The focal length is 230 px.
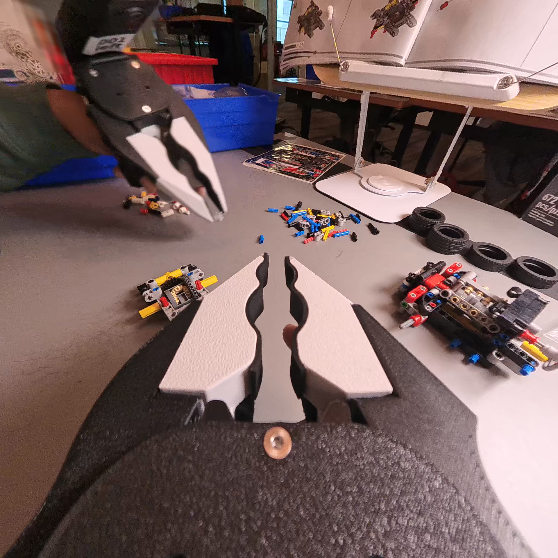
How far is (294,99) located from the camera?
6.481 ft

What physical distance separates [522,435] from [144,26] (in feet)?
24.872

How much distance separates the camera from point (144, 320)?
214 millimetres

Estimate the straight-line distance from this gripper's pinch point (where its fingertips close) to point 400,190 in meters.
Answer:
0.365

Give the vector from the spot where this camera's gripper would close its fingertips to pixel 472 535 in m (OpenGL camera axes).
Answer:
(0.032, -0.057, 0.114)

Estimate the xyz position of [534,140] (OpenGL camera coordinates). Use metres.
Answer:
(1.397, 0.759, -1.281)

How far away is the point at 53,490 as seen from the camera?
49 millimetres

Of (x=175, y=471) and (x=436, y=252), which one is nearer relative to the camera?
(x=175, y=471)

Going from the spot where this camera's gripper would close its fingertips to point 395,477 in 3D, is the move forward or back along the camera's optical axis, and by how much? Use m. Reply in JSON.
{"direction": "back", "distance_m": 0.108}

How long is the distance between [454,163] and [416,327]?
269.1 cm

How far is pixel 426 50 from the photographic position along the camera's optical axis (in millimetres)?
278

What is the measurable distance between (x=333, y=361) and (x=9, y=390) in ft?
0.779

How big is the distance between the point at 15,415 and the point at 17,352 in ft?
0.185

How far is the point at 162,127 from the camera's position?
0.245m

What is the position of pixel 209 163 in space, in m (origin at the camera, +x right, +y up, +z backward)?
(-0.076, 0.126, -0.254)

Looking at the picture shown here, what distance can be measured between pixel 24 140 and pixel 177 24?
3.847 m

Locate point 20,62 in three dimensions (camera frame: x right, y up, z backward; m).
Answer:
(-0.552, 0.463, -0.500)

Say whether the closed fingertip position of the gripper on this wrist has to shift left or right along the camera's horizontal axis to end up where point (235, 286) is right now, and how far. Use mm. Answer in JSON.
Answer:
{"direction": "left", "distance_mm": 19}

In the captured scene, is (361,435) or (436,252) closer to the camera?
(361,435)

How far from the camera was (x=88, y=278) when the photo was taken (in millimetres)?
248

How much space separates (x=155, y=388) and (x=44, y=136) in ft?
1.047

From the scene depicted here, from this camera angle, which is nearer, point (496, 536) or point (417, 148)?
point (496, 536)

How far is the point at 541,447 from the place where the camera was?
6.13 inches

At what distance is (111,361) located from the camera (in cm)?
18.6

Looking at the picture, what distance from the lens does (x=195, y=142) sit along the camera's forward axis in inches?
9.76

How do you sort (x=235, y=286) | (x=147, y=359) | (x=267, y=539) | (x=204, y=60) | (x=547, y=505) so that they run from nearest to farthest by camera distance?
(x=267, y=539)
(x=147, y=359)
(x=235, y=286)
(x=547, y=505)
(x=204, y=60)

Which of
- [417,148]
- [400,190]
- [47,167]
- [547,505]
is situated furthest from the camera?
[417,148]
